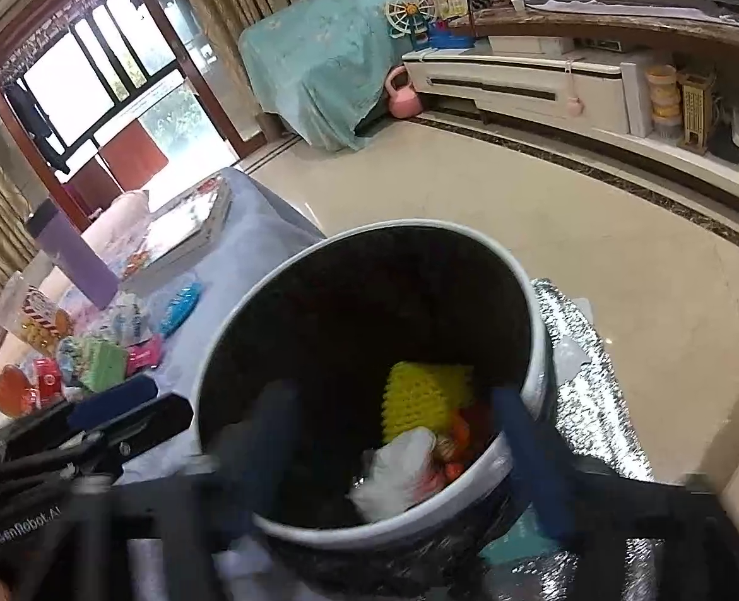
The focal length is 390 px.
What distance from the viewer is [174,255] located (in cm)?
41.4

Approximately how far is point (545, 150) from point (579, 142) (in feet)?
0.361

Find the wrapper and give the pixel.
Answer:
[393,476]

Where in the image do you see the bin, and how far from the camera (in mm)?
(232,360), 236 mm

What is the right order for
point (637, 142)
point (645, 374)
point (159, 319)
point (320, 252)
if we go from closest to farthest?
point (320, 252) < point (159, 319) < point (645, 374) < point (637, 142)

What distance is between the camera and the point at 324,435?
27.2cm

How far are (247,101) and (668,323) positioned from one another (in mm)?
2515

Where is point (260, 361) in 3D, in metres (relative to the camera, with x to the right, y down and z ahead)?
(-0.073, 0.041, 0.252)

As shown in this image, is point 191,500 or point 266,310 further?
point 266,310

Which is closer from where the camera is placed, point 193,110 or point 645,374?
point 645,374

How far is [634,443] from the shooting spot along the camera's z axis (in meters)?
0.321

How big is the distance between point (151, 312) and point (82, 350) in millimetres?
93

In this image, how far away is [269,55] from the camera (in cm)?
167.2

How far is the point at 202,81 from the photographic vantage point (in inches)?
82.08

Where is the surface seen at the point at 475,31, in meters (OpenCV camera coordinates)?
(0.333, -0.868, 0.997)

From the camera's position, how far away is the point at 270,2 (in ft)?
6.040

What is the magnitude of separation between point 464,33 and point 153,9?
2048mm

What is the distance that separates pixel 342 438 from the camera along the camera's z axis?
283 mm

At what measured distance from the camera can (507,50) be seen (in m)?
0.994
